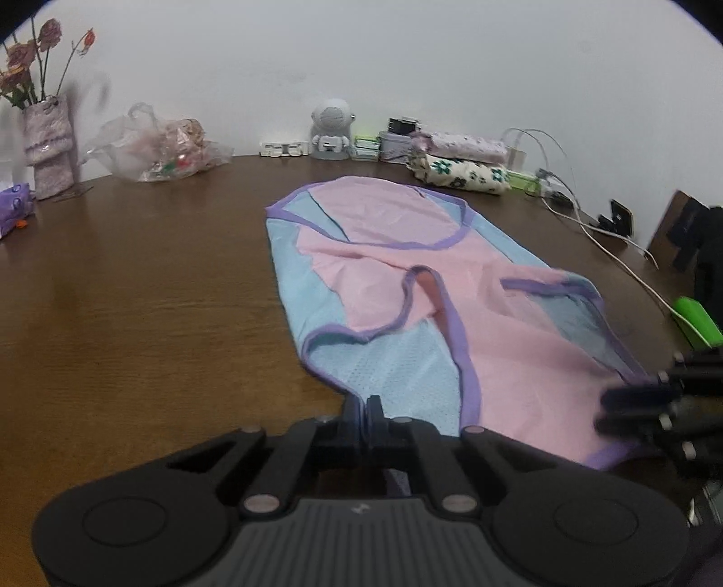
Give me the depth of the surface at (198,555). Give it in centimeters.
4.3 centimeters
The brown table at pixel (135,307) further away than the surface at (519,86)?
Nope
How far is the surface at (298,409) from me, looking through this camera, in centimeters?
17.3 centimeters
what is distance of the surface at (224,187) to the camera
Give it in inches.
17.8 inches
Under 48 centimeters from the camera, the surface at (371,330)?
Yep
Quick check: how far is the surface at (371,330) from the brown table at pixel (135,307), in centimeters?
18.5 centimeters
